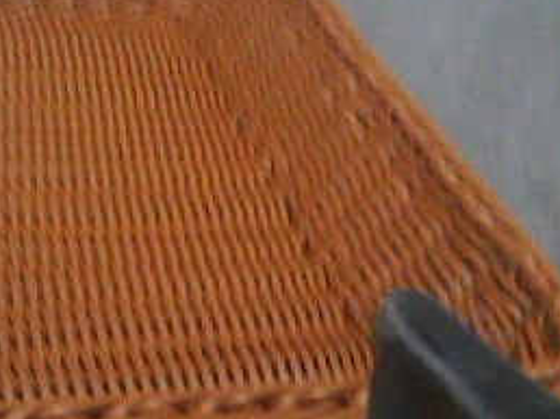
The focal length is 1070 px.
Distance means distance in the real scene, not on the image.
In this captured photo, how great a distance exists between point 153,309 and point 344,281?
75 mm

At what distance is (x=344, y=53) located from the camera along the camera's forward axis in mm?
442

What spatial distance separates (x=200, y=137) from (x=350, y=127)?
69 mm

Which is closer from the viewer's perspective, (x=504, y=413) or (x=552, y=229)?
(x=504, y=413)

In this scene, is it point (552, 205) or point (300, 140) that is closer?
point (300, 140)

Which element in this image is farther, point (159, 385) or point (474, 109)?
point (474, 109)

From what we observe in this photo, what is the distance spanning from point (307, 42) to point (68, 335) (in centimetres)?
18.3

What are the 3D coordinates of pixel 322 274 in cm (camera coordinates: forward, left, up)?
(40.3, -1.5, -2.4)

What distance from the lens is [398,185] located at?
0.400 m

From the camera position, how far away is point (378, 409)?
112 mm

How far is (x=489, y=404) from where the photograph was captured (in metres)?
0.091

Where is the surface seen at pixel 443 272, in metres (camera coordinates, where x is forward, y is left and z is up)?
(0.373, -0.055, -0.021)

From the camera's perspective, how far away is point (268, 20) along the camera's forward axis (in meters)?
0.489

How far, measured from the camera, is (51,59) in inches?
18.72

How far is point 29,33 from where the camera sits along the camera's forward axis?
19.25 inches

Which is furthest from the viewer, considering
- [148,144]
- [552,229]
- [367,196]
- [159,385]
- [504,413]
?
[552,229]

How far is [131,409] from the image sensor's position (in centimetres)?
25.6

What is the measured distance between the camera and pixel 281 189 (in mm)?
439

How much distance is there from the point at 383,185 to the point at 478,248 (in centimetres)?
5.1

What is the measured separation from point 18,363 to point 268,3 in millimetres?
232

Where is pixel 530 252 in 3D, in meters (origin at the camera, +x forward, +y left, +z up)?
(0.357, -0.079, -0.013)

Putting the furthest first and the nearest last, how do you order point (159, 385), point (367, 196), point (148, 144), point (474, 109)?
point (474, 109), point (148, 144), point (367, 196), point (159, 385)

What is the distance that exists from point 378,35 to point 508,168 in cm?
12.8
